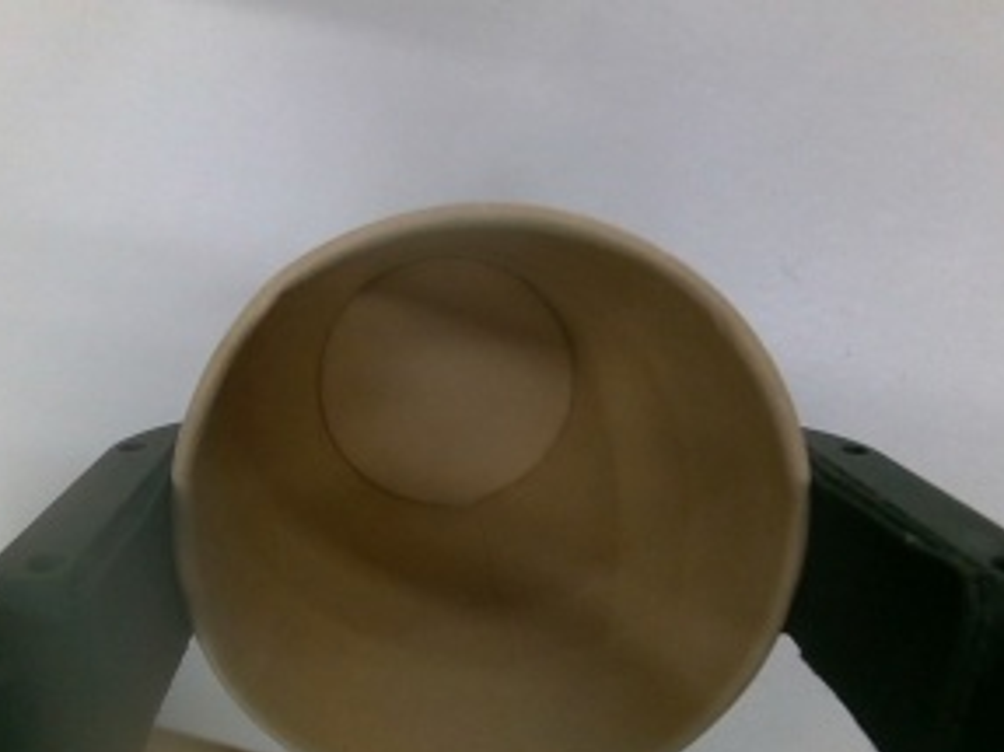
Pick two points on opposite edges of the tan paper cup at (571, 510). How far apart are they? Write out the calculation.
Real size ≈ 6.9 cm
Opposite edges: (176, 510), (802, 510)
Size in pixels = 802 − 176 = 626 px
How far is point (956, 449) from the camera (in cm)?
21.6
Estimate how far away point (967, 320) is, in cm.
20.6
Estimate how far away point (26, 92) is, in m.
0.195
